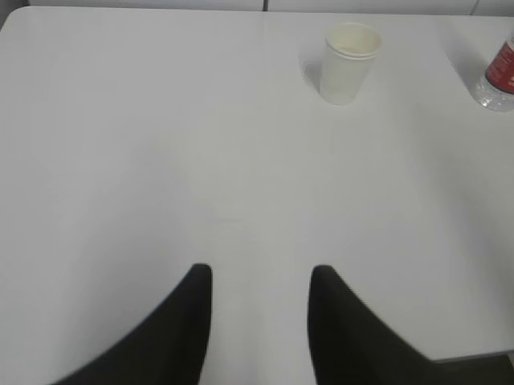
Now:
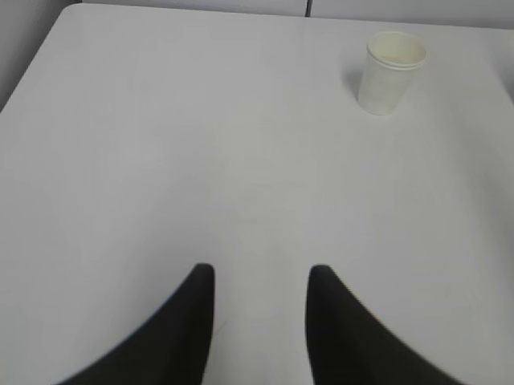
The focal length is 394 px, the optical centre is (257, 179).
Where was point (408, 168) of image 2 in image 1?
[372, 155]
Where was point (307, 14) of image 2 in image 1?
[264, 9]
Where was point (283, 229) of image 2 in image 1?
[257, 224]
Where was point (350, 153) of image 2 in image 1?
[316, 144]
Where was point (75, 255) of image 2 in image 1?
[44, 268]
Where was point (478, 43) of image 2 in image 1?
[429, 30]
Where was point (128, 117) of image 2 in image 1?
[88, 121]
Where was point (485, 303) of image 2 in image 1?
[452, 278]
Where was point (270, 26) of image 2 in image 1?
[228, 22]
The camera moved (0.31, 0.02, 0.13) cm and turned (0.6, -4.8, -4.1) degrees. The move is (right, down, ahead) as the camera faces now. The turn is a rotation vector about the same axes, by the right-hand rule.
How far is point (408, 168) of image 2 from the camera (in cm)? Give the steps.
Match in image 1: (372, 155)
Lens distortion: small
Corrected for the turn = (372, 155) rotated by (-0.6, 4.8, 4.1) degrees = (410, 168)
Disparity in x = 410 - 408 = 2 px, too small to triangulate
Estimated depth ~ 46.3 cm
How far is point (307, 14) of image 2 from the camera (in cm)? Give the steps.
Match in image 1: (264, 9)
Lens distortion: small
Corrected for the turn = (264, 9) rotated by (-0.6, 4.8, 4.1) degrees = (309, 15)
Disparity in x = 309 - 307 = 2 px, too small to triangulate
Estimated depth ~ 68.8 cm
